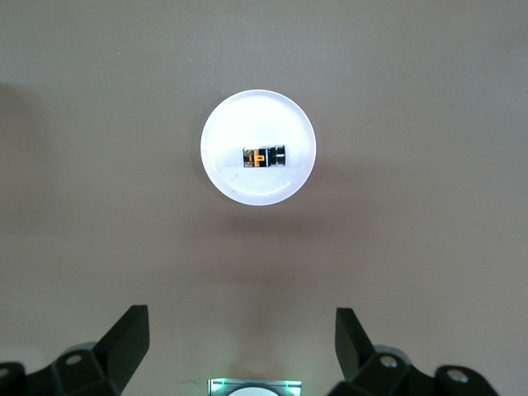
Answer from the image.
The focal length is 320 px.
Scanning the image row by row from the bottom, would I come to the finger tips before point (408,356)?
No.
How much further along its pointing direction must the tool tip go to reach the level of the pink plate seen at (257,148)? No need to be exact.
The forward distance from the fingertips along the approach axis to the pink plate seen at (257,148) is 37 centimetres.
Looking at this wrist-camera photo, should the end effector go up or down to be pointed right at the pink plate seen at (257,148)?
To line up on the pink plate seen at (257,148), the camera view shows the gripper should go up.
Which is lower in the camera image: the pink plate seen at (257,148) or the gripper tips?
The gripper tips are lower in the camera image.
